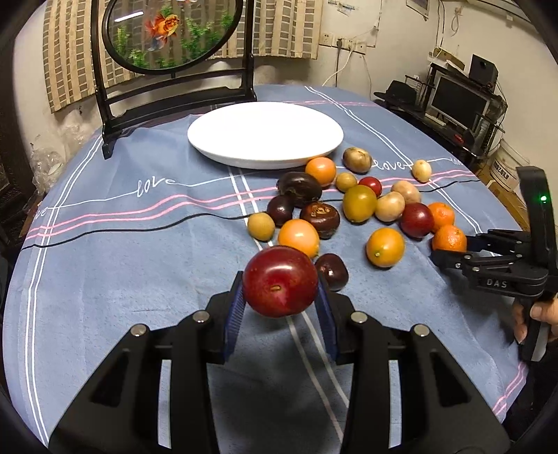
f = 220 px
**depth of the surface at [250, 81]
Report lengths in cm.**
41.5

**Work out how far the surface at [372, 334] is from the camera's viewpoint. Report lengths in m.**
0.063

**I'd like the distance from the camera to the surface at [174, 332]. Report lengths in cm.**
6.3

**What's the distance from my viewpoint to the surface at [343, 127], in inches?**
15.8

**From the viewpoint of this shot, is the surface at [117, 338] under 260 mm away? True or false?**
true

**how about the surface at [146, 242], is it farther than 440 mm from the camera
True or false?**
false

